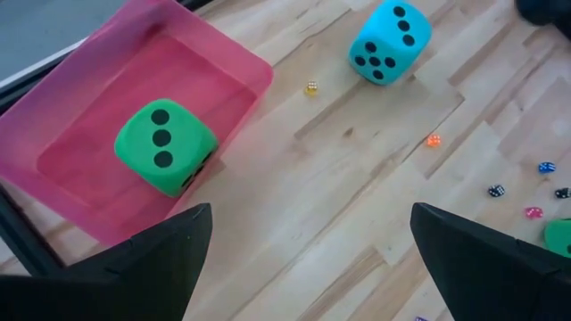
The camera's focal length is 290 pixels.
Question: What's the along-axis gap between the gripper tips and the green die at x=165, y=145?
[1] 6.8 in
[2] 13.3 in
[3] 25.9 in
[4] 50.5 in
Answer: [1] 6.8 in

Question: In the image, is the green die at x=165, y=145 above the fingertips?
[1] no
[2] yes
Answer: [2] yes

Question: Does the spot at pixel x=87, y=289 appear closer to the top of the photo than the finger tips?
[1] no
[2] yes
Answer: [1] no

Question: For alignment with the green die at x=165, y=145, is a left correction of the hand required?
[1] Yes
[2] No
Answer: [1] Yes

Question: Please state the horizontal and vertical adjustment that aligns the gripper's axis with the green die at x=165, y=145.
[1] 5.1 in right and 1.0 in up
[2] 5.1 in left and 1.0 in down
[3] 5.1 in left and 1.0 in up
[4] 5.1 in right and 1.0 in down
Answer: [2] 5.1 in left and 1.0 in down

